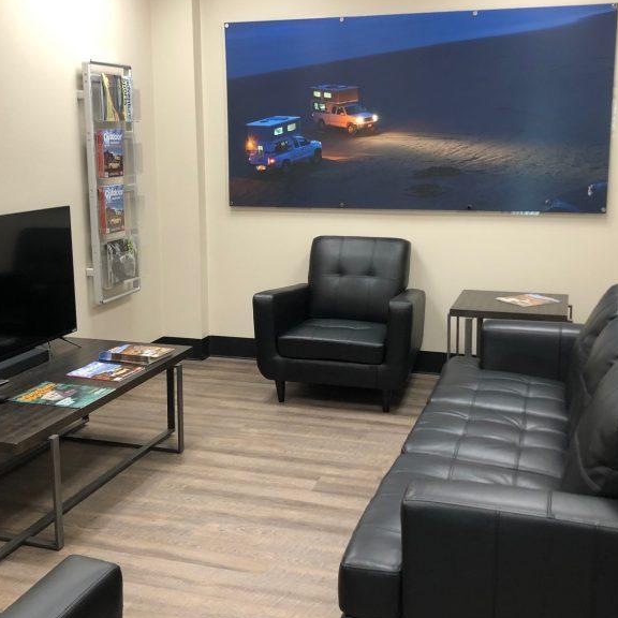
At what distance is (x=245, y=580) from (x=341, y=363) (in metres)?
1.73

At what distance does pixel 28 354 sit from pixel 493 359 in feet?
6.86

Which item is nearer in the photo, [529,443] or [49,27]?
[529,443]

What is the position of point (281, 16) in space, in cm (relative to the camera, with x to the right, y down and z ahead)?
(-17, -179, 490)

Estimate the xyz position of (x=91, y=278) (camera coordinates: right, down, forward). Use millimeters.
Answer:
(-1201, -169, 4459)

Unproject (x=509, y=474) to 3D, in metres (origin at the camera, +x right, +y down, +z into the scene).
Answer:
(0.61, 0.50, 2.49)

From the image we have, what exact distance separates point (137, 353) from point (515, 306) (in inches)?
76.0

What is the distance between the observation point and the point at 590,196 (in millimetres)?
4557

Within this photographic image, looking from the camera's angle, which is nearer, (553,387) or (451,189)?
(553,387)

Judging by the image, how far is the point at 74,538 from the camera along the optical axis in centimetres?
303

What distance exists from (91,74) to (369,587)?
3220 mm

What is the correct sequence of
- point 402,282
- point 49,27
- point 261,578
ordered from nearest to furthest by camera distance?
1. point 261,578
2. point 49,27
3. point 402,282

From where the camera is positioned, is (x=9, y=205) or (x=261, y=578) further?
(x=9, y=205)

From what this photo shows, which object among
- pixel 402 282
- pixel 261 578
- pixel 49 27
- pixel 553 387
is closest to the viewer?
pixel 261 578

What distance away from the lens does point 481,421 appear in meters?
2.97

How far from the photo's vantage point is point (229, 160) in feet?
16.9

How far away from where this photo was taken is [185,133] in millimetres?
5069

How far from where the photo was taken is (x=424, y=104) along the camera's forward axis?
473 cm

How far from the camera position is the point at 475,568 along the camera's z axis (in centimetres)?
191

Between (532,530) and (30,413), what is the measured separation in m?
1.92

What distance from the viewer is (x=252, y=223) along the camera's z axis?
5.20 m

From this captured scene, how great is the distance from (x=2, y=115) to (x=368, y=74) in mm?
2146

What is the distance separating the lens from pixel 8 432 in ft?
9.20
